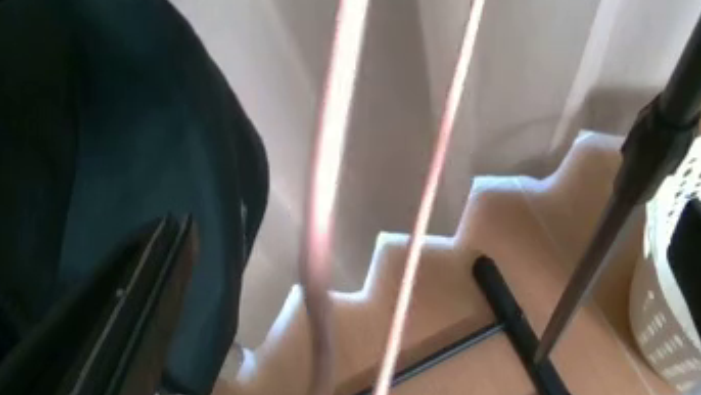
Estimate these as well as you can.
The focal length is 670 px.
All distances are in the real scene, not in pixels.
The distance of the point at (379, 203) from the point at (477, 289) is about 27.6 centimeters.
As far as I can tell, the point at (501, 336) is 118.1 centimeters from the camera.
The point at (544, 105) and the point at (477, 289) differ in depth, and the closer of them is the point at (544, 105).
